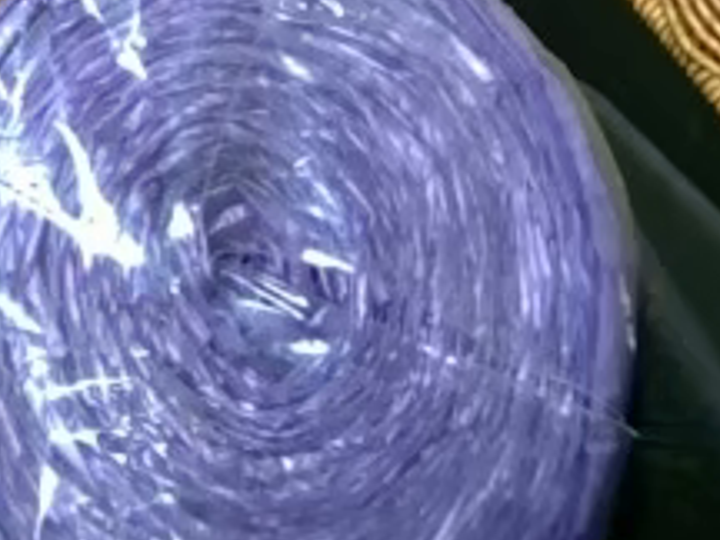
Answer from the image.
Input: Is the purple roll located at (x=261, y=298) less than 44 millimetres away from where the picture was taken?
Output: No
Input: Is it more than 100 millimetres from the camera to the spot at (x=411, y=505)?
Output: No
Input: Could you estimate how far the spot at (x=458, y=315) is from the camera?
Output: It's roughly 84 millimetres from the lens.
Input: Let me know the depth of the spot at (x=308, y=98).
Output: Close to 84 millimetres.
